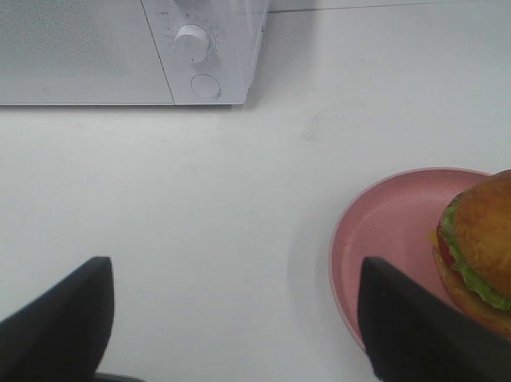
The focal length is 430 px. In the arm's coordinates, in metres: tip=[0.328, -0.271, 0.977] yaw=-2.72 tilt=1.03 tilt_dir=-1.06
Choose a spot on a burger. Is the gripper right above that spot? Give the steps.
Burger: pixel (481, 247)
Going straight down, the gripper lands: below the image
Offset right in the image: about 0.147 m
Offset up in the image: about 0.091 m
Image right, in the arm's axes = (cos(yaw), sin(yaw)) = (cos(-2.72), sin(-2.72)) = (-0.912, -0.409)
Image up, in the arm's axes = (-sin(yaw), cos(yaw)) = (0.409, -0.912)
Move = offset right * image right + offset up * image up = 0.147 * (-0.912, -0.409) + 0.091 * (0.409, -0.912) = (-0.097, -0.143) m
New position = tip + move = (0.328, -0.271) + (-0.097, -0.143) = (0.231, -0.414) m
Distance to move = sqrt((-0.097)^2 + (-0.143)^2) = 0.173 m
Lined up (within 0.02 m)? 0.173 >= 0.02, so no
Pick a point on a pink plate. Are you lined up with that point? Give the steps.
Pink plate: pixel (383, 234)
Going straight down, the gripper lands: below the image
Offset right in the image: about 0.105 m
Offset up in the image: about 0.148 m
Image right, in the arm's axes = (cos(yaw), sin(yaw)) = (cos(-2.72), sin(-2.72)) = (-0.912, -0.409)
Image up, in the arm's axes = (-sin(yaw), cos(yaw)) = (0.409, -0.912)
Move = offset right * image right + offset up * image up = 0.105 * (-0.912, -0.409) + 0.148 * (0.409, -0.912) = (-0.035, -0.178) m
New position = tip + move = (0.328, -0.271) + (-0.035, -0.178) = (0.293, -0.449) m
Distance to move = sqrt((-0.035)^2 + (-0.178)^2) = 0.181 m
Lined up (within 0.02 m)? 0.181 >= 0.02, so no
